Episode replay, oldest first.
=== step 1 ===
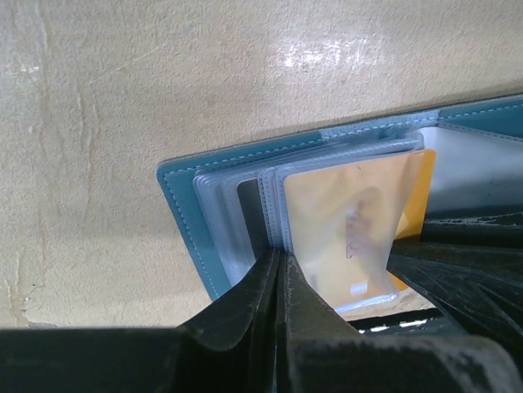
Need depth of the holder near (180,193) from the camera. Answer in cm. approximately 13.5 cm
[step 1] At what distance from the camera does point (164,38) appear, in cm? approximately 10.4 cm
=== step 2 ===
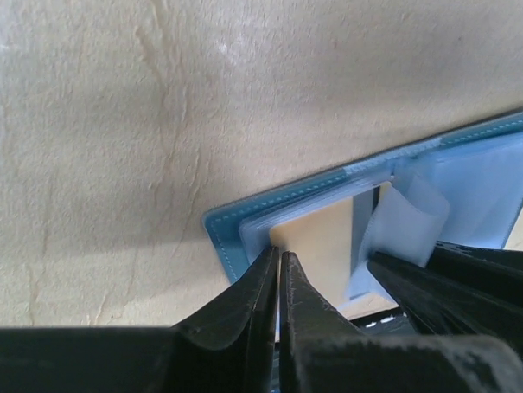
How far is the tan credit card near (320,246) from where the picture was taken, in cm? approximately 17.2 cm
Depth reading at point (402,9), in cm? approximately 10.9 cm
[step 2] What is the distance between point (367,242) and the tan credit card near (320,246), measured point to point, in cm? approximately 2.5 cm
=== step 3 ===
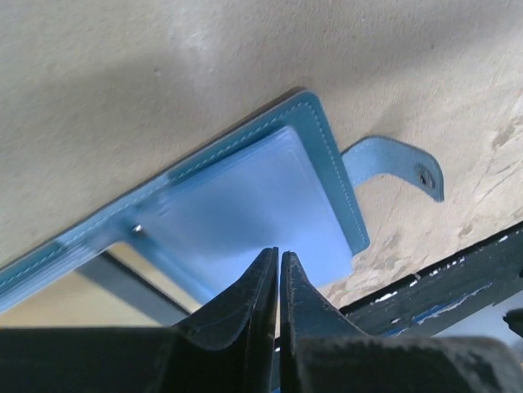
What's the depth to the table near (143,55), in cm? approximately 10.6 cm
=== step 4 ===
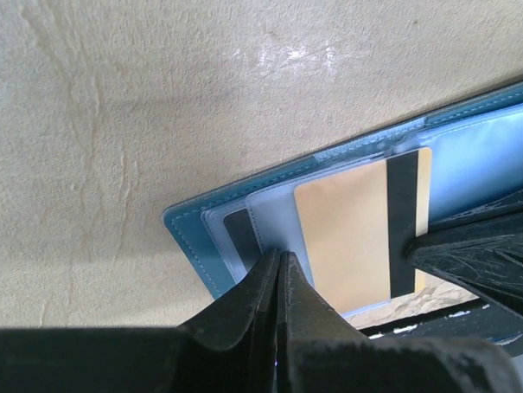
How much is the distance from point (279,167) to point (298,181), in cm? approximately 0.9 cm
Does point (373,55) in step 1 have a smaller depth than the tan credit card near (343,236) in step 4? yes
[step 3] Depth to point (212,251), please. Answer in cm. approximately 15.5 cm
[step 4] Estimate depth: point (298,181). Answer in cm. approximately 13.3 cm
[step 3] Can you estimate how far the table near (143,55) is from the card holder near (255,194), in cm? approximately 6.2 cm
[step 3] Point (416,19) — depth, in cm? approximately 13.0 cm
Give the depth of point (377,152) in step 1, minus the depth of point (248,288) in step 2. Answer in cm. 2.8 cm
